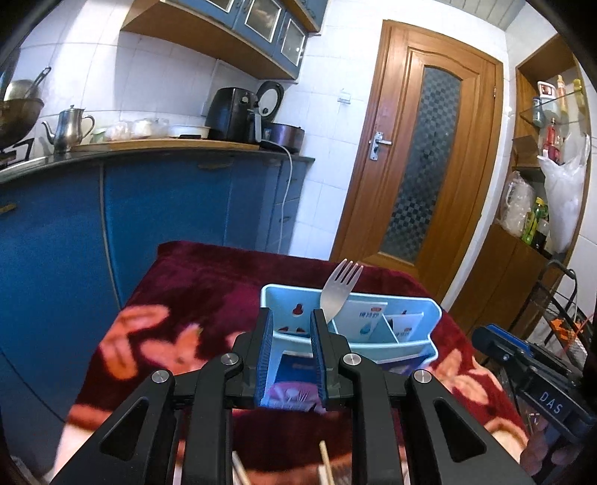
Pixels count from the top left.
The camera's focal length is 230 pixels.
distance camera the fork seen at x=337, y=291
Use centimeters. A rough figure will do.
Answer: Approx. 20 cm.
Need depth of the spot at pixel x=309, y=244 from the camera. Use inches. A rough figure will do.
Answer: Approx. 63 in.
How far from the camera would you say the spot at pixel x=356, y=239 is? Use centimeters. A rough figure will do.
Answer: Approx. 144 cm.
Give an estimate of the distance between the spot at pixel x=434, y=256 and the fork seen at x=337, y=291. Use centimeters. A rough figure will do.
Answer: Approx. 138 cm.
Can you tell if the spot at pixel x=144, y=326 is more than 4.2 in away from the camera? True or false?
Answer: True.
